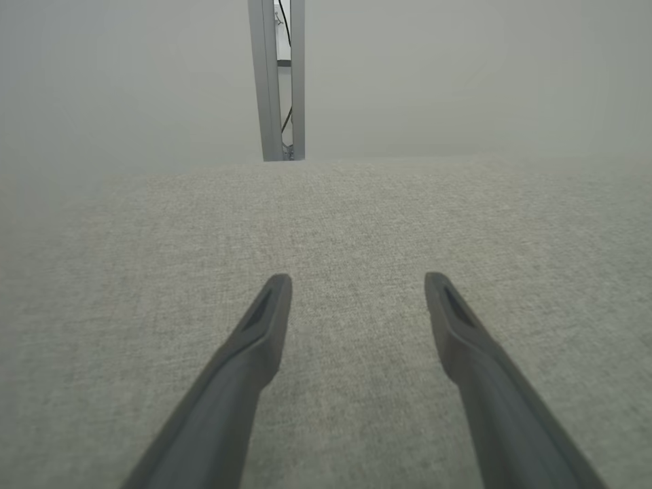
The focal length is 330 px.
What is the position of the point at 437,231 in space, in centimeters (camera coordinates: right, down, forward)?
(6.3, -0.7, 18.2)

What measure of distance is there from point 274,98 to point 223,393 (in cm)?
52.6

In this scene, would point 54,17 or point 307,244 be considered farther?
point 54,17

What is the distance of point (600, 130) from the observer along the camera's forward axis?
61.3 cm

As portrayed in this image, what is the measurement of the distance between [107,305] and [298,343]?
0.08 m

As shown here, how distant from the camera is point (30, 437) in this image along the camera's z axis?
97 millimetres

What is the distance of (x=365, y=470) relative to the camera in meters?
0.09

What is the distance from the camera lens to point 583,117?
1.948ft

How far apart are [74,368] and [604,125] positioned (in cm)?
86.0

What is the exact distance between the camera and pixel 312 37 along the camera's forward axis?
483 millimetres

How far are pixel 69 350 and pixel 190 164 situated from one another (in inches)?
18.93

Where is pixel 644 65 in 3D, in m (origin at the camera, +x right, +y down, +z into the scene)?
(0.584, -0.334, 0.538)

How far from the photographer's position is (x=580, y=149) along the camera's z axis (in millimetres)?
638

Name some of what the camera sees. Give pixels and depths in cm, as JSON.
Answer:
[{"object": "grey metal post", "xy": [271, 81], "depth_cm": 50.6}]

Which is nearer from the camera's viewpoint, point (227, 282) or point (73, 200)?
point (227, 282)

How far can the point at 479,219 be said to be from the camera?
19.5 cm

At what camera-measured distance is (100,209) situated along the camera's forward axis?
20.7cm

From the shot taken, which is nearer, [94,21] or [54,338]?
[54,338]
